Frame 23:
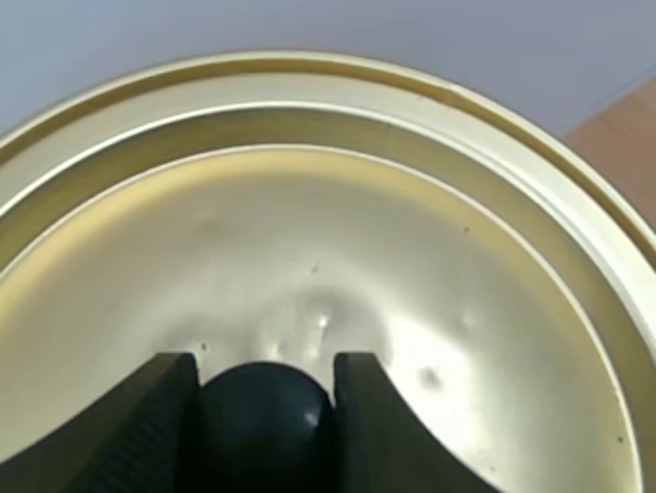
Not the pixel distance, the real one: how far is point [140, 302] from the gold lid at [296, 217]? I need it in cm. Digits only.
3.5
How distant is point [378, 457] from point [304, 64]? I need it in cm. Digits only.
9.5
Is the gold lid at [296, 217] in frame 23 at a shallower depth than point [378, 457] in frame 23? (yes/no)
No.
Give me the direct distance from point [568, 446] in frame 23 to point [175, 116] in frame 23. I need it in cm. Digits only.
10.0
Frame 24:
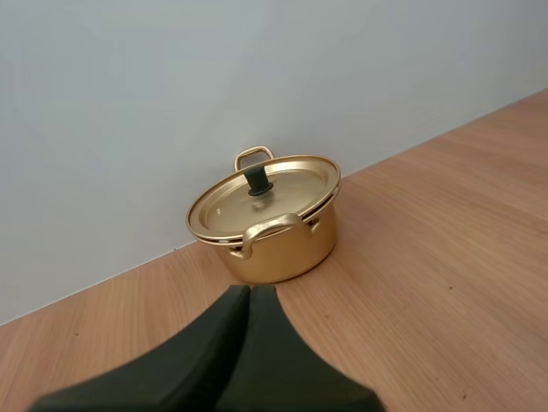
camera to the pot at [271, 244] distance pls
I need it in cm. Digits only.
33.2
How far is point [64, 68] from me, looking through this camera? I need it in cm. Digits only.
39.5
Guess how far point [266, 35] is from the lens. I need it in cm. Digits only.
44.1
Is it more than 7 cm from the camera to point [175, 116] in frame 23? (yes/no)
Yes.
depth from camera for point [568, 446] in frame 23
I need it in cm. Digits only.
14.0
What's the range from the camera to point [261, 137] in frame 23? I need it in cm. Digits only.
15.6
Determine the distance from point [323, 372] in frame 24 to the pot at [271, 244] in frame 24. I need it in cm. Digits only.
26.9
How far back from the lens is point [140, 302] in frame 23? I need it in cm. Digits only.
14.9
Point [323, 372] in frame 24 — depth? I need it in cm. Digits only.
6.4
